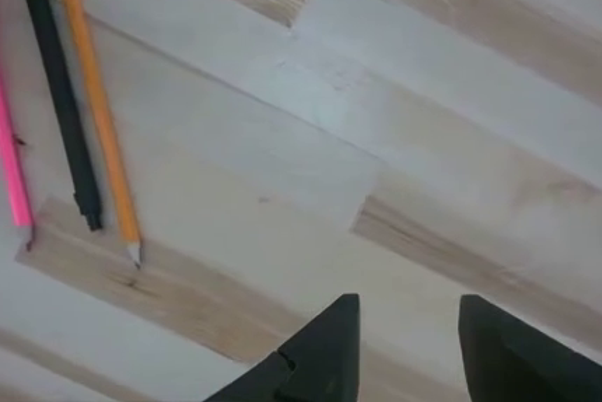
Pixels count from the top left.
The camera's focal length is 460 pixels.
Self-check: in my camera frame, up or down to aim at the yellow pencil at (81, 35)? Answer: Up
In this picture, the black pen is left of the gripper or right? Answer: Left
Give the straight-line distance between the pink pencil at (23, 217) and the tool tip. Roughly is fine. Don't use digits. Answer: Twenty-three centimetres
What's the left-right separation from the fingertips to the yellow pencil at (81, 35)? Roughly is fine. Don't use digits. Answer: Sixteen centimetres to the left
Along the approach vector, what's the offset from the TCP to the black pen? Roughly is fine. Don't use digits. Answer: Thirteen centimetres
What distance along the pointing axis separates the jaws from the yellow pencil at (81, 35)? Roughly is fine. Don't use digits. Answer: Seventeen centimetres
